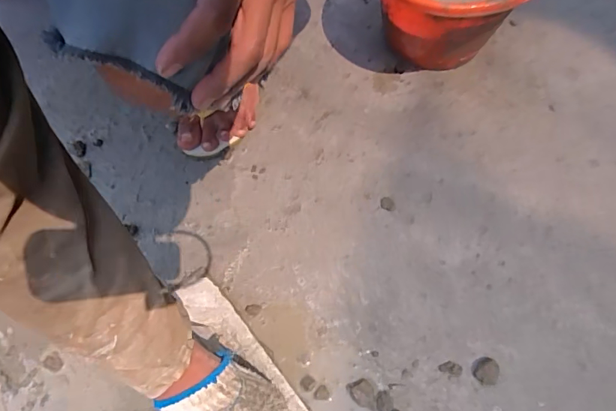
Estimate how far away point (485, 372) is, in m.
0.49
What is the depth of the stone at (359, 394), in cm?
48.3
